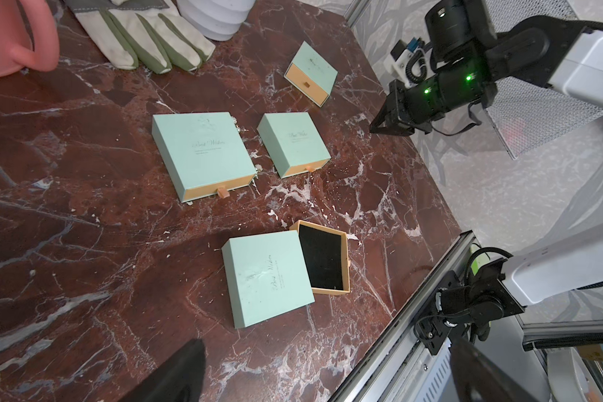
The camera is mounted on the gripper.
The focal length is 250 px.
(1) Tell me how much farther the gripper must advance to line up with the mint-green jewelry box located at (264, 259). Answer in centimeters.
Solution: 17.7 cm
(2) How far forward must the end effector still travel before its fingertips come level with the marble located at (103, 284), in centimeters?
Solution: 11.6 cm
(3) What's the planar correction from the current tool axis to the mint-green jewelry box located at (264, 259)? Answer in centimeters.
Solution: left by 7.5 cm, then down by 9.3 cm
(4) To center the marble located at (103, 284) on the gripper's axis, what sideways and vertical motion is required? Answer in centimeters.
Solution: left by 21.2 cm, then down by 7.5 cm
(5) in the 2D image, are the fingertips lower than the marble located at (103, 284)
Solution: yes
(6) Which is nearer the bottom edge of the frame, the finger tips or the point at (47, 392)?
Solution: the point at (47, 392)
